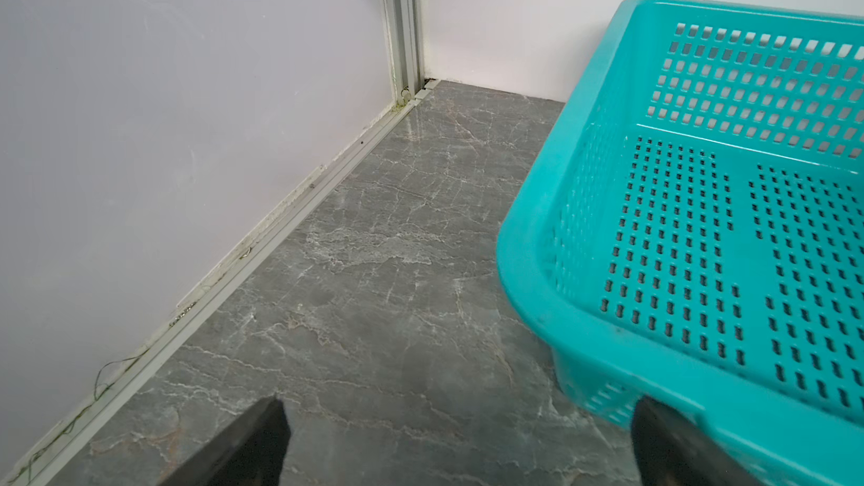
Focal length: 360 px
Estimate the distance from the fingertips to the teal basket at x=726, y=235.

25.8 centimeters.

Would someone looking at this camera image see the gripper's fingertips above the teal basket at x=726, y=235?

No.

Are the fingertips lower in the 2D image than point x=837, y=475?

No.

